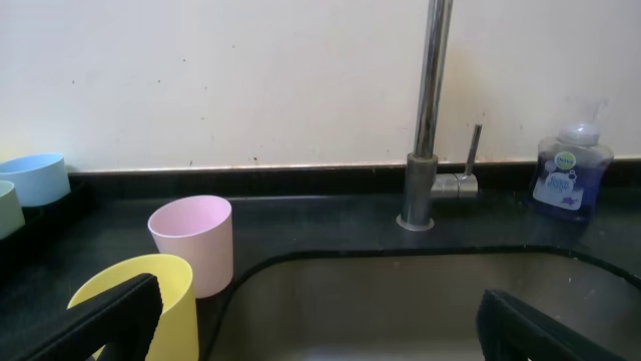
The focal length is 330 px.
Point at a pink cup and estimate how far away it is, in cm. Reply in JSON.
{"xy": [190, 224], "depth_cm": 34.6}
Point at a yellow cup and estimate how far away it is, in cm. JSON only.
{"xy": [174, 344], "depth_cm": 20.8}
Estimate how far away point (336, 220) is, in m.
0.435
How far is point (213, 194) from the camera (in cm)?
49.6
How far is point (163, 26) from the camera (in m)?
0.419
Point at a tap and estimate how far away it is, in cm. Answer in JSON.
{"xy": [428, 186], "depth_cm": 39.2}
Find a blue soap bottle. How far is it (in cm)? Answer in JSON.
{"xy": [575, 159], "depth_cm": 42.0}
